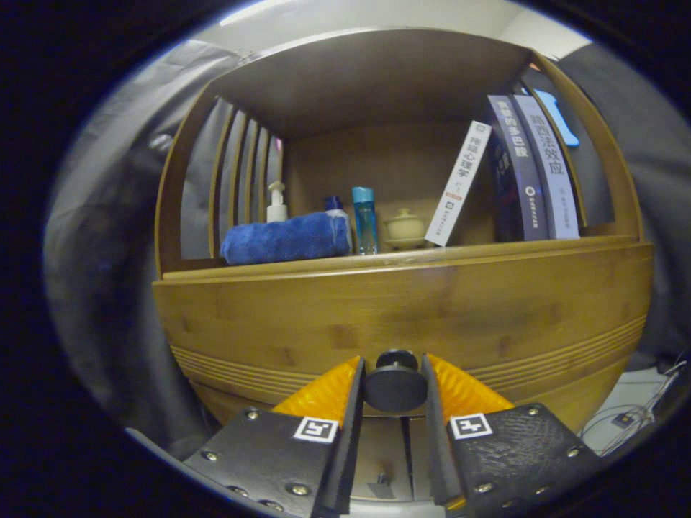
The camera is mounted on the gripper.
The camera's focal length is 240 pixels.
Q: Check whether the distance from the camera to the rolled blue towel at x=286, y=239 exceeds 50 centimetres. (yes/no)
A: no
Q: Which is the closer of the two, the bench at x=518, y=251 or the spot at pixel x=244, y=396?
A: the bench at x=518, y=251
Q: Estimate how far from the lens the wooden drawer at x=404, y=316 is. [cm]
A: 14.6 centimetres
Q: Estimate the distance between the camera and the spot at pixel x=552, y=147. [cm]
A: 17.9 centimetres
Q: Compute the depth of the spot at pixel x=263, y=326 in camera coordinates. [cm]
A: 17.3 centimetres
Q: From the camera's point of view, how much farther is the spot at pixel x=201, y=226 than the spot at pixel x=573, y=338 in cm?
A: 49.2 centimetres
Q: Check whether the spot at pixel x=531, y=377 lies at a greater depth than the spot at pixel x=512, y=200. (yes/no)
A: no
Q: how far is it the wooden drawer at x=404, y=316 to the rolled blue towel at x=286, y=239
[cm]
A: 20.1 centimetres
